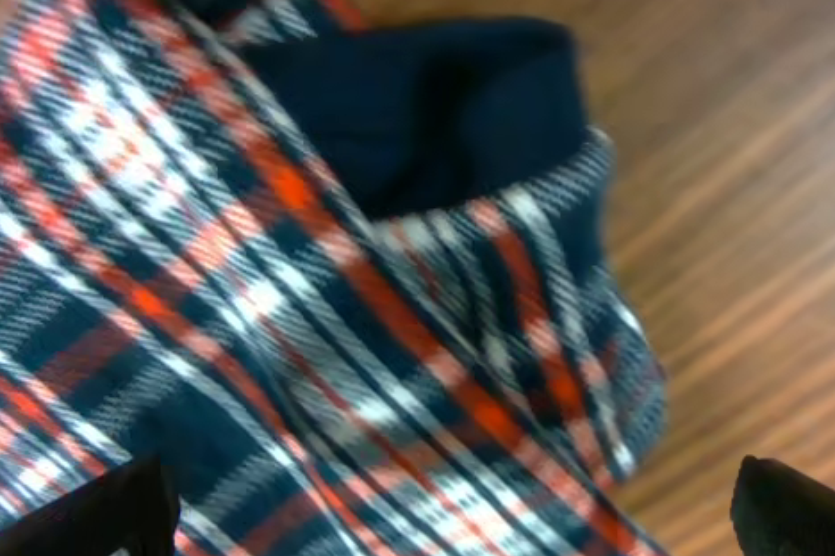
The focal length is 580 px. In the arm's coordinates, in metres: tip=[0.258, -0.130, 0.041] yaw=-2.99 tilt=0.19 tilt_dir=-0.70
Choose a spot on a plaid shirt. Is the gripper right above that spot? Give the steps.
Plaid shirt: pixel (380, 378)
Going straight down, the gripper lands at: (481, 417)
Error right in the image ~ -0.020 m
Error up in the image ~ 0.007 m
Image right, in the arm's axes = (cos(yaw), sin(yaw)) = (cos(-2.99), sin(-2.99)) = (-0.989, -0.151)
Image up, in the arm's axes = (-sin(yaw), cos(yaw)) = (0.151, -0.989)
Move = error right * image right + error up * image up = -0.020 * (-0.989, -0.151) + 0.007 * (0.151, -0.989) = (0.021, -0.004) m
Goal = tip + move = (0.258, -0.130) + (0.021, -0.004) = (0.279, -0.134) m
Distance to move = sqrt(0.021**2 + (-0.004)**2) = 0.021 m
Lined up (within 0.02 m)? 0.021 >= 0.02, so no
